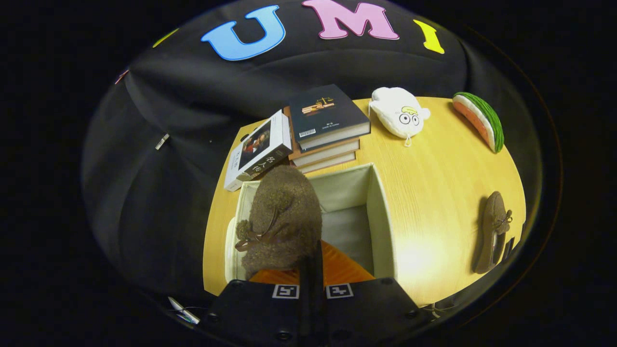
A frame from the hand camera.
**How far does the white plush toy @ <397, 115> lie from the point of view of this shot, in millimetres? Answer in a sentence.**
The range from the camera to the white plush toy @ <397, 115> is 341mm.

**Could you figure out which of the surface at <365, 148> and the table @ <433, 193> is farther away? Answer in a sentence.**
Seen from the camera, of the surface at <365, 148> and the table @ <433, 193> the further one is the surface at <365, 148>.

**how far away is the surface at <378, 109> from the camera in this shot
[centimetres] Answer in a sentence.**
The z-distance from the camera to the surface at <378, 109> is 36.1cm.

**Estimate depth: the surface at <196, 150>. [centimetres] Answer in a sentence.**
The surface at <196, 150> sits 70.7cm from the camera.

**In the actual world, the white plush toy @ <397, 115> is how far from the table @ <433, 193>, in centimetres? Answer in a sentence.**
The distance separating the white plush toy @ <397, 115> and the table @ <433, 193> is roughly 24.3cm.

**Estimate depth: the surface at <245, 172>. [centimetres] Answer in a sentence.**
The range from the camera to the surface at <245, 172> is 40.3cm.

